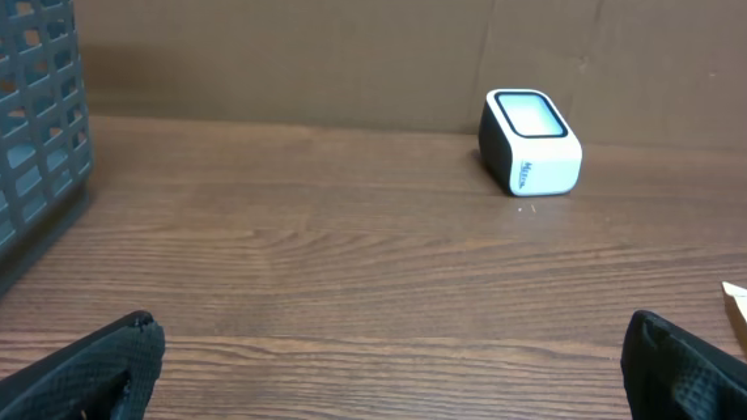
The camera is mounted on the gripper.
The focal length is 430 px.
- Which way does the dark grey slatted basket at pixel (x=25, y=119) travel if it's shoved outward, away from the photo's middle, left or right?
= left
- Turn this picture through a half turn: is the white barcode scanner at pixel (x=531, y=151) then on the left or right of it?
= left
